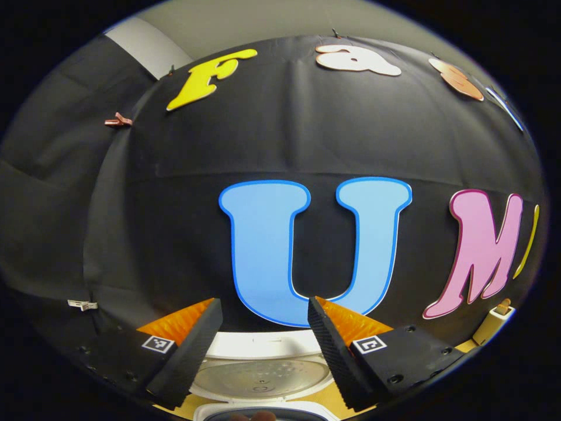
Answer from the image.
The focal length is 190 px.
Q: Say which is more distant from the camera: the spot at (172,152) or the spot at (206,331).
A: For the spot at (172,152) versus the spot at (206,331), the deeper object is the spot at (172,152).
Q: What depth would a depth sensor at the camera report for the spot at (208,247)?
A: From the viewpoint of this photo, the spot at (208,247) is 32.3 centimeters away.
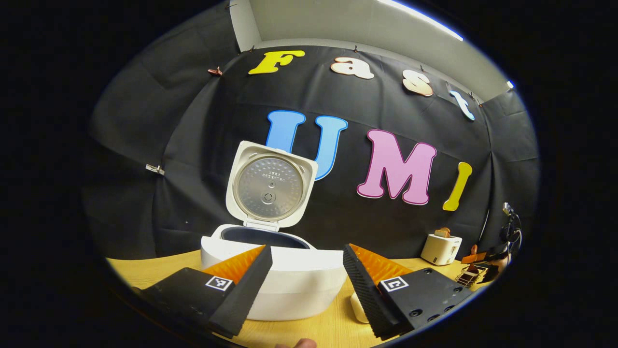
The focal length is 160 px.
Q: Say which is more distant from the camera: the white rice cooker at pixel (289,285) or the spot at (420,112).
A: For the white rice cooker at pixel (289,285) versus the spot at (420,112), the deeper object is the spot at (420,112).
Q: What depth would a depth sensor at the camera report for the spot at (220,77)?
A: From the viewpoint of this photo, the spot at (220,77) is 65.6 centimeters away.
